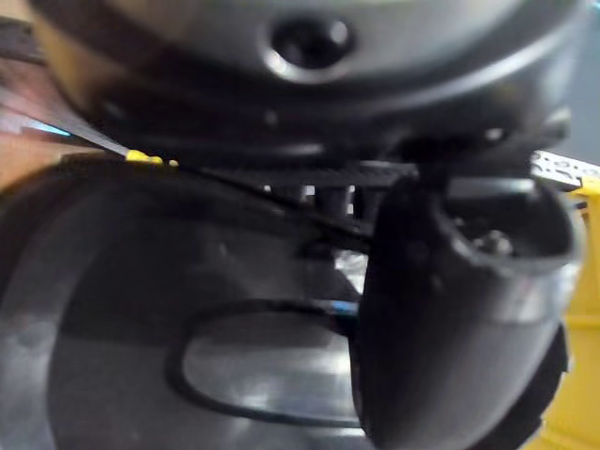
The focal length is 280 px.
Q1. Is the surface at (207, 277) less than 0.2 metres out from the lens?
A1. Yes.

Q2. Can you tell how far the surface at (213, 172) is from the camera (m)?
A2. 0.077

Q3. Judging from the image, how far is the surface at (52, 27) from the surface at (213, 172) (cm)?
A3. 3.9

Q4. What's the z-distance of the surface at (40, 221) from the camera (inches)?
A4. 2.8

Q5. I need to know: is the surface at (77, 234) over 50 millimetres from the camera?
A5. Yes.

